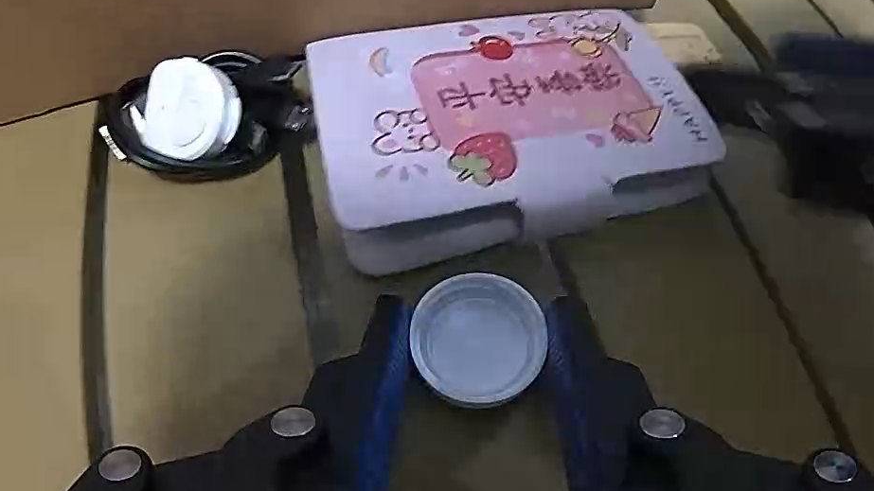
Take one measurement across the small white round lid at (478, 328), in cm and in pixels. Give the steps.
Real size ≈ 3.0 cm
Endpoints: (478, 272), (478, 409)
Size in pixels = 409 - 272 = 137 px
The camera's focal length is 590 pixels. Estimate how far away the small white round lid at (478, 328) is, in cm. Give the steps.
Depth = focal length * real size / size in pixels = 590 * 3.0 / 137 = 12.9 cm
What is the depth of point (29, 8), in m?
0.121
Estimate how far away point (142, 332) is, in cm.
12.0
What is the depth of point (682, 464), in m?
0.065
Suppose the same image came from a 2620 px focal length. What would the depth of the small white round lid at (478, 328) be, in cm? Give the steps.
Depth = focal length * real size / size in pixels = 2620 * 3.0 / 137 = 57.4 cm
